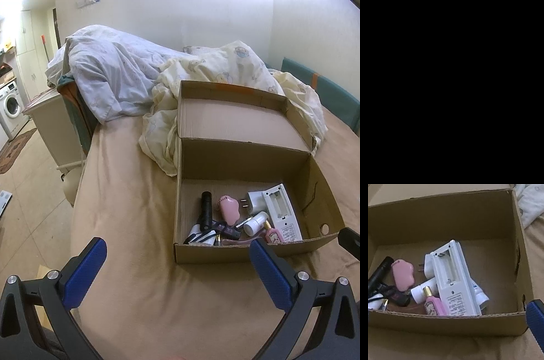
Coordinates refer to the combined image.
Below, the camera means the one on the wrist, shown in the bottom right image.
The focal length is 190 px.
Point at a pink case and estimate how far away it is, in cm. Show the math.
Pixel: (404, 274)
Endpoints: (400, 259), (407, 290)
Size in the image = √((407 − 400)² + (290 − 259)²) = 32 px
True size ≈ 5.4 cm
Depth = focal length × true size / size in the image = 190 × 5.4 / 32 = 32.1 cm
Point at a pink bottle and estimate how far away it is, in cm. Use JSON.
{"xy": [433, 302], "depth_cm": 24.2}
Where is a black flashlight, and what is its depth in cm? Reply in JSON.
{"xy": [378, 275], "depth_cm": 30.7}
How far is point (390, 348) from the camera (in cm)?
24.1
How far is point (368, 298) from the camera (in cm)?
28.8
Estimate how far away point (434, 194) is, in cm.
28.6
